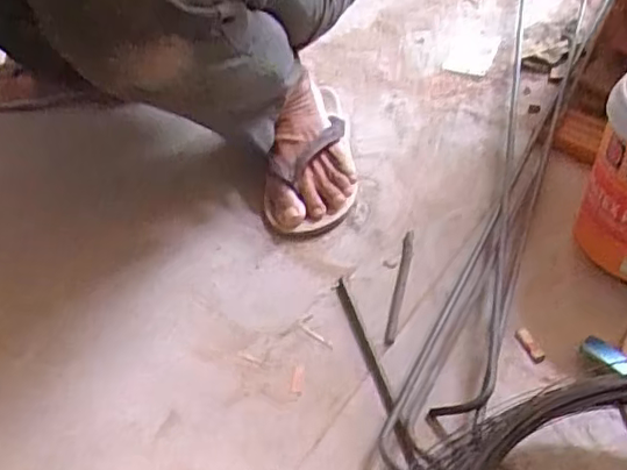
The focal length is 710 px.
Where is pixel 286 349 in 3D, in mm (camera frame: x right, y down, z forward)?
(-24, 102, 635)

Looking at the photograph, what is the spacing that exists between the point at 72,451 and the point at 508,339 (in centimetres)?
38.2

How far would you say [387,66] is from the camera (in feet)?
3.05

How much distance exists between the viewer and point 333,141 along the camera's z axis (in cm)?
76.0

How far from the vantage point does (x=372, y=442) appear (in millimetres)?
571

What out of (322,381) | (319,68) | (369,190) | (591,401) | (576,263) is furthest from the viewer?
(319,68)

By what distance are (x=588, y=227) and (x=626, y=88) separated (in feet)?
0.44

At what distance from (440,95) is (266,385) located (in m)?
0.47

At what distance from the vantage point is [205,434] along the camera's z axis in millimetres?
579

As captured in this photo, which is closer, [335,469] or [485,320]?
[335,469]

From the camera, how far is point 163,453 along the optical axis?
565mm

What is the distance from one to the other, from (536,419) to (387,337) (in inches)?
6.26

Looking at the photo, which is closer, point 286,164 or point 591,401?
point 591,401

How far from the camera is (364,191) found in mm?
773

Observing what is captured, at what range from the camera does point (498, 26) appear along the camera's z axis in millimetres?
1005

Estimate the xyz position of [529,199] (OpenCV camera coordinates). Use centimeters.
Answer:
(23.0, -3.8, 76.5)

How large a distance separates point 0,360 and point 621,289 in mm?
577

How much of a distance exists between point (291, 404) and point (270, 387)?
2.3 cm

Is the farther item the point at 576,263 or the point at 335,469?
the point at 576,263

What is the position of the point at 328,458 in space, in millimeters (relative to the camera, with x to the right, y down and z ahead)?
(12, 176, 562)

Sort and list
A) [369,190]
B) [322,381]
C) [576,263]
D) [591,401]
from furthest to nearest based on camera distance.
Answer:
[369,190] → [576,263] → [322,381] → [591,401]

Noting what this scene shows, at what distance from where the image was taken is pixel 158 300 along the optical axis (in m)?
0.68

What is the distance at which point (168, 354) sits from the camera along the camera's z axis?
0.64 m
